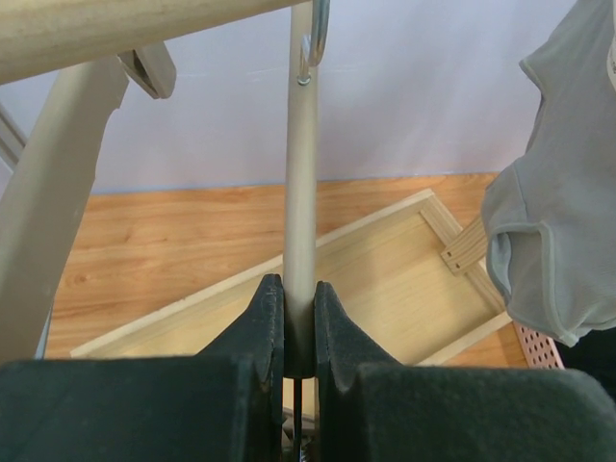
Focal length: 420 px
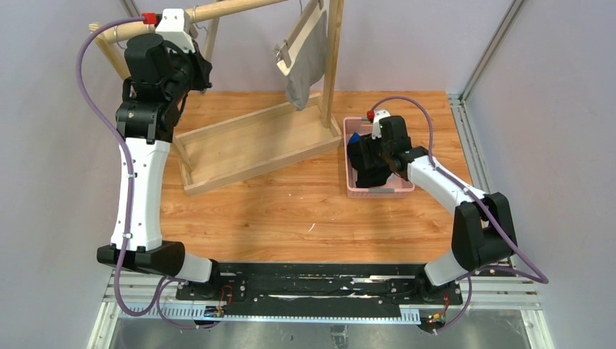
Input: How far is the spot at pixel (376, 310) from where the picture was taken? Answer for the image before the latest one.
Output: Around 615 millimetres
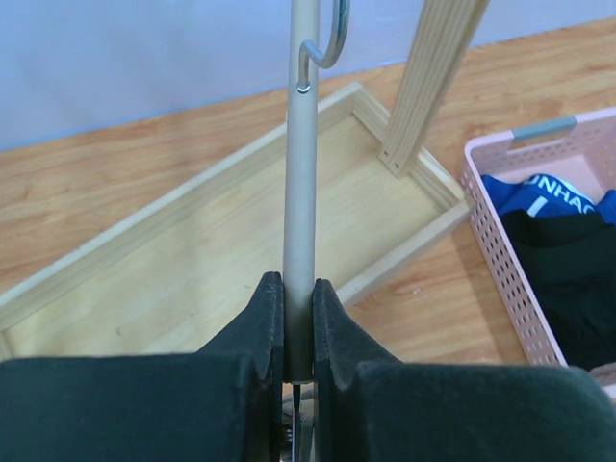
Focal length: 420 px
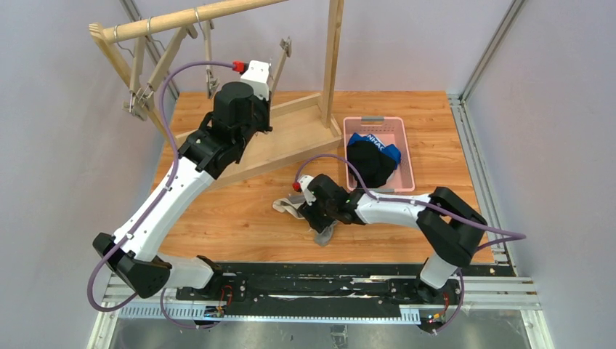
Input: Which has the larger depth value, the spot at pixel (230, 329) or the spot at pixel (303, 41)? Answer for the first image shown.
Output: The spot at pixel (303, 41)
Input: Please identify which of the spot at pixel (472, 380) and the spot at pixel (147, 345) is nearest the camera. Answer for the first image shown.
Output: The spot at pixel (472, 380)
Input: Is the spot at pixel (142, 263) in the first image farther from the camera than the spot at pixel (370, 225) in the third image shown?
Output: Yes
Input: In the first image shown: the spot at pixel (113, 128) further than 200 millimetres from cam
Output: Yes
